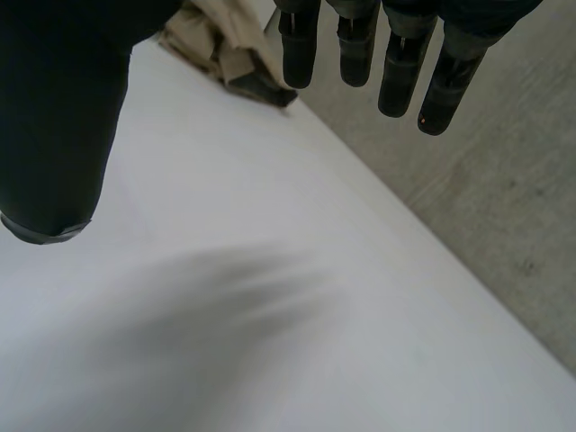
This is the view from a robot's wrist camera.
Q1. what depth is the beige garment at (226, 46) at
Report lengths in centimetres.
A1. 53.0 cm

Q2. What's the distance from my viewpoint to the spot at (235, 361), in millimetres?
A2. 221 mm

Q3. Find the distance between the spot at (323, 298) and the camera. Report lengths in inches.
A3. 12.5 in

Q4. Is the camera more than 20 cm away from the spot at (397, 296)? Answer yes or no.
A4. yes

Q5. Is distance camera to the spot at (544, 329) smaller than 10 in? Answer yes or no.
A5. no

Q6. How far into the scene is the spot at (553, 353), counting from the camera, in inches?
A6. 21.7 in

